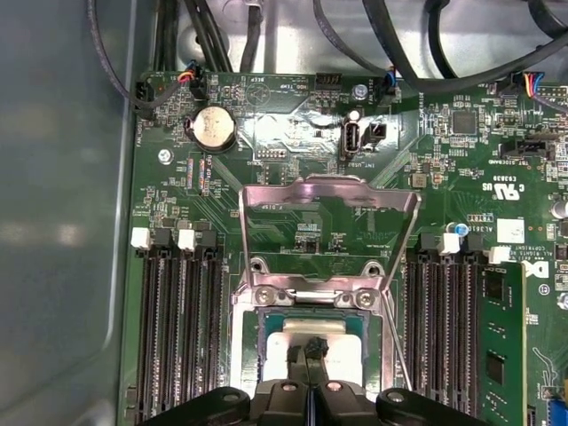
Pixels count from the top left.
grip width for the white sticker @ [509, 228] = 1.3 centimeters
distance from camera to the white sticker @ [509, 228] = 17.0 centimeters
